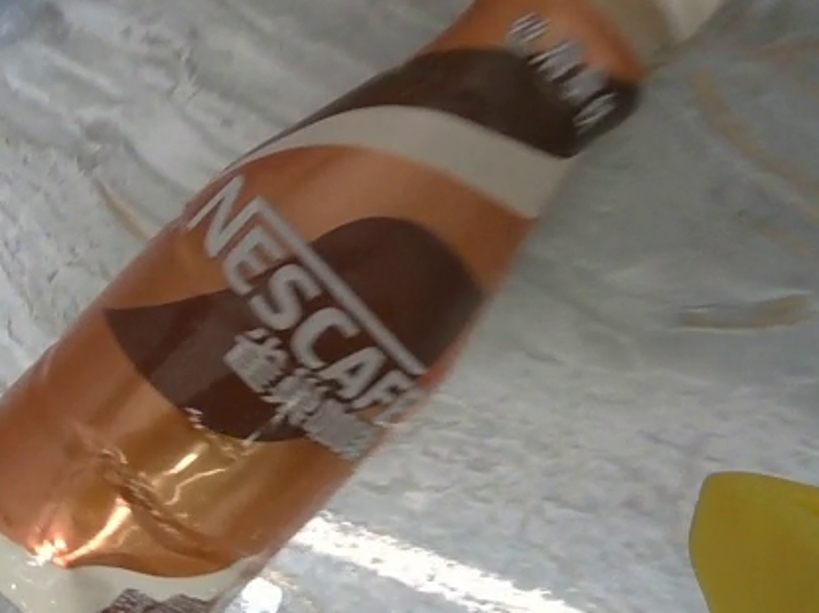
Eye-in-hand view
Move the end effector until it points at the brown coffee bottle at (x=265, y=363) — how far in each direction, sideways and vertical? Answer in a sentence. -> Lining the jaws up with the brown coffee bottle at (x=265, y=363) requires a translation of 0.007 meters left and 0.003 meters up.
After going 0.05 meters forward, am I still short of the brown coffee bottle at (x=265, y=363)? -> nope
